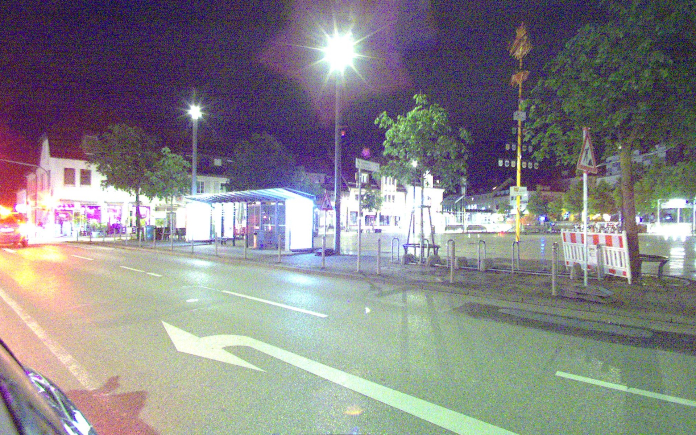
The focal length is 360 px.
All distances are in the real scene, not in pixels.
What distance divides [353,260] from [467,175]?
16.4ft

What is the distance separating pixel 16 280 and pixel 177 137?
36.5 meters

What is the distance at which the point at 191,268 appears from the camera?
11001mm

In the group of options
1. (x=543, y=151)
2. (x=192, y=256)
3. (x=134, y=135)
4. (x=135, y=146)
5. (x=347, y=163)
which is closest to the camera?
(x=543, y=151)

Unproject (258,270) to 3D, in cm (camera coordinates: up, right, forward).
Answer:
(-158, -255, 1093)

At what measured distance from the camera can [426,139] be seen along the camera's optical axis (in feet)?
37.7

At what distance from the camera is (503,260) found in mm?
12202

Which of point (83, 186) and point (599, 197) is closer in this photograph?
point (83, 186)

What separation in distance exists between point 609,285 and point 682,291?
3.61 ft

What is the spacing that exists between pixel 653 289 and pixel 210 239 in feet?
59.9

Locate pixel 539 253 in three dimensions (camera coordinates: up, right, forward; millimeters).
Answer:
(-1474, 8033, 14790)

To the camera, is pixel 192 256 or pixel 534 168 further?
pixel 534 168

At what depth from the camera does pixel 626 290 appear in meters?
7.06

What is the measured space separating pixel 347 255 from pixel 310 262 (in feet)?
8.43

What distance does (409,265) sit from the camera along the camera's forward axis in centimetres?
1112

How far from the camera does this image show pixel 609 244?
319 inches

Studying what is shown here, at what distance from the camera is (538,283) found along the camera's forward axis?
7.80m

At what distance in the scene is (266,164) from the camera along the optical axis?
3193 cm

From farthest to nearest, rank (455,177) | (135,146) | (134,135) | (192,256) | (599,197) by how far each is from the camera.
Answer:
(599,197), (135,146), (134,135), (192,256), (455,177)

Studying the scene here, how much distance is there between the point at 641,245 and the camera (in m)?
8.12

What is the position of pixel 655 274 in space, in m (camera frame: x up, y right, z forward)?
(-1.36, 7.53, 8.69)

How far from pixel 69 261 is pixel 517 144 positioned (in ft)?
79.2
